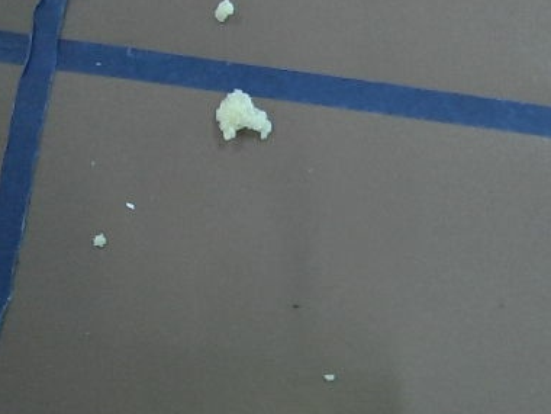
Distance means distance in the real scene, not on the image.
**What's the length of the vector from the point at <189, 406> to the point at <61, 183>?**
about 7.4 cm

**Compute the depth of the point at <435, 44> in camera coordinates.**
about 21.1 cm

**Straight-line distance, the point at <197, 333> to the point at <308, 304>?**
about 3.3 cm

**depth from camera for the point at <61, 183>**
about 19.7 cm

